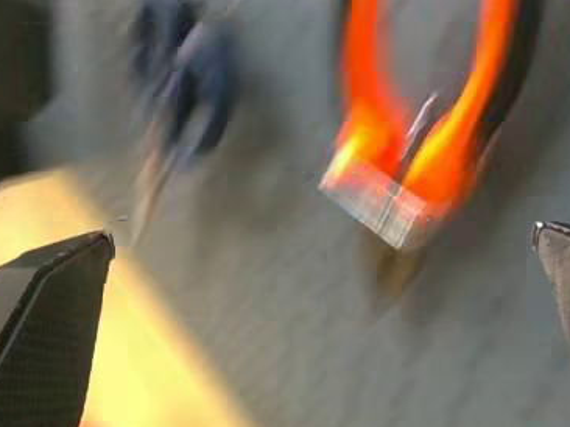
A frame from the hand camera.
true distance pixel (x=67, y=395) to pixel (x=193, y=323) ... 35 cm
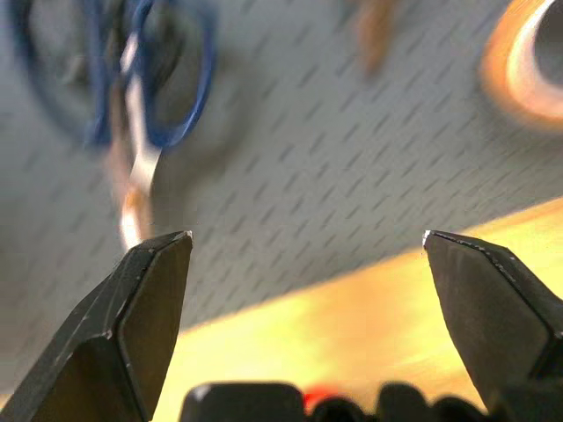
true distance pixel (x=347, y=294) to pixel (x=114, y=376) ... 27 cm
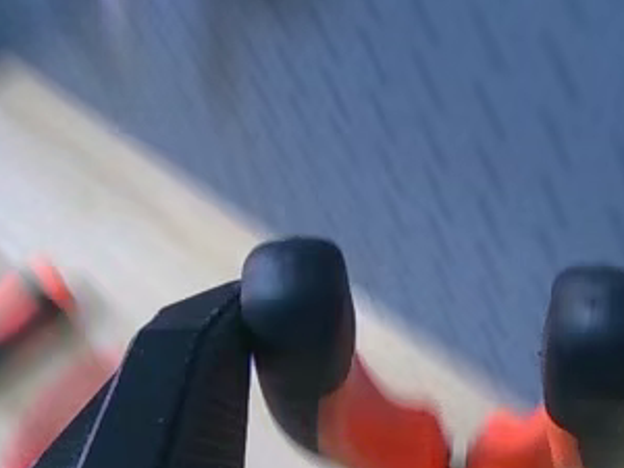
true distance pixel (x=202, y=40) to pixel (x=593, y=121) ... 20 cm
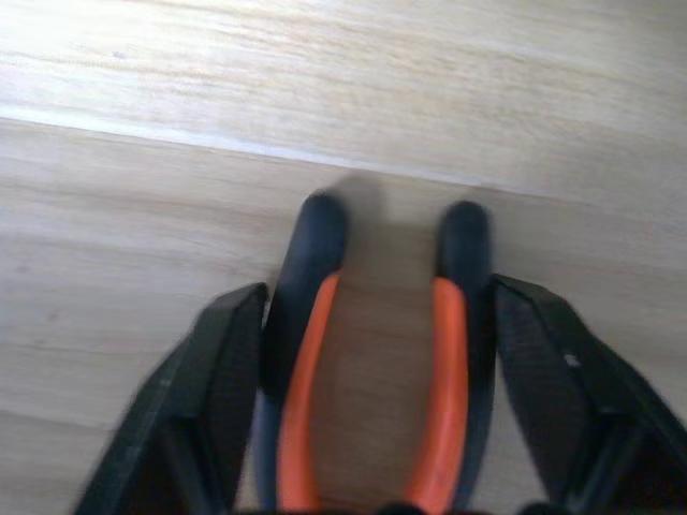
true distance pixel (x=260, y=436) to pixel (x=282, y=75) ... 9 cm
